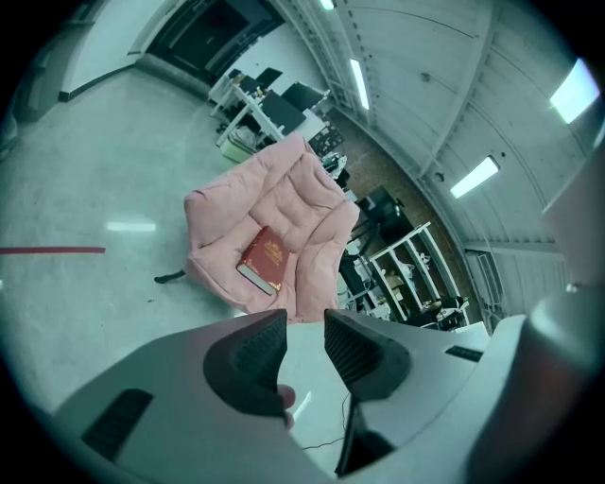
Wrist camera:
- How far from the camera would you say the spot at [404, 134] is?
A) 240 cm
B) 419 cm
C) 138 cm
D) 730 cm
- A
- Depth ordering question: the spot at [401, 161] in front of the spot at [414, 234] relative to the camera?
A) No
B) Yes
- A
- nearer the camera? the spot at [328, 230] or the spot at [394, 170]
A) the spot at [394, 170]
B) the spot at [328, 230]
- B
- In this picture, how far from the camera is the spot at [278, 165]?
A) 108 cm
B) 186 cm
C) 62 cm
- C
